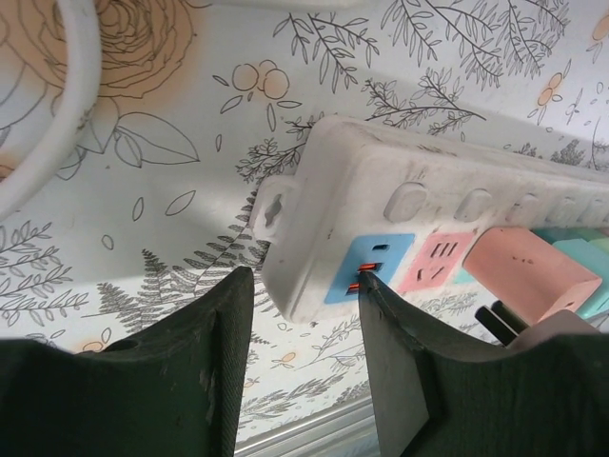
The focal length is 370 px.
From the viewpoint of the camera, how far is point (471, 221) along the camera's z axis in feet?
0.53

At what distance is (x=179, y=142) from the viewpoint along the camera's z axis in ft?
0.37

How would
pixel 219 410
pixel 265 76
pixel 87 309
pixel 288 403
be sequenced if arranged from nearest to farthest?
pixel 219 410
pixel 265 76
pixel 87 309
pixel 288 403

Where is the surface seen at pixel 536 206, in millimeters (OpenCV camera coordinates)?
(117, -11, 184)

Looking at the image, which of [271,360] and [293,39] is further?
[271,360]

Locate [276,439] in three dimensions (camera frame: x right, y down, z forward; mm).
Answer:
(-19, 165, 291)

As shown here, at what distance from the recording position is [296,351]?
22.2 cm

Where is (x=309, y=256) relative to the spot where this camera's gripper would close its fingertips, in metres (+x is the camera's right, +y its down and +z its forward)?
(0.002, -0.009, -0.019)

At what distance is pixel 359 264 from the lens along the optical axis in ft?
0.47

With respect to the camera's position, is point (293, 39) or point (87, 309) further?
point (87, 309)

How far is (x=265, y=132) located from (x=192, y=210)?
0.04 m

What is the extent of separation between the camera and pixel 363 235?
0.437ft

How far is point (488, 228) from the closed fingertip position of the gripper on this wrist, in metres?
0.09

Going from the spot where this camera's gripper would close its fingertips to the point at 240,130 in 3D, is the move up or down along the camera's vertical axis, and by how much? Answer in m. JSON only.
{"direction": "up", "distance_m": 0.051}

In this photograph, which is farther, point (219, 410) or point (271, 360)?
point (271, 360)

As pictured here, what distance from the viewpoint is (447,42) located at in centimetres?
13.8

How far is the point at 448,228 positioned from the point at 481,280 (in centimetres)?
4.0

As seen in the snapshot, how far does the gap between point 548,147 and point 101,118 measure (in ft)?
0.77

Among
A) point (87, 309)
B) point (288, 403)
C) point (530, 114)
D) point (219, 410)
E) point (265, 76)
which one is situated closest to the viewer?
point (219, 410)

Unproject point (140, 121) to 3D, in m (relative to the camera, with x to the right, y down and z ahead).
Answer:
(-0.045, -0.030, 0.104)

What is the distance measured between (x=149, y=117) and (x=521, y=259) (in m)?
0.16

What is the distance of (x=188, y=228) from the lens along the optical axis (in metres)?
0.13

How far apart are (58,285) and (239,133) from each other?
78 millimetres

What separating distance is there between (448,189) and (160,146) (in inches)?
4.04

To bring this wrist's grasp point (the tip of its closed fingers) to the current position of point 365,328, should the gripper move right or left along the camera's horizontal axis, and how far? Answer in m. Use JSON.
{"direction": "right", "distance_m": 0.021}

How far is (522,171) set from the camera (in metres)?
0.17

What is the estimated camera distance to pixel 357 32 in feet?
0.39
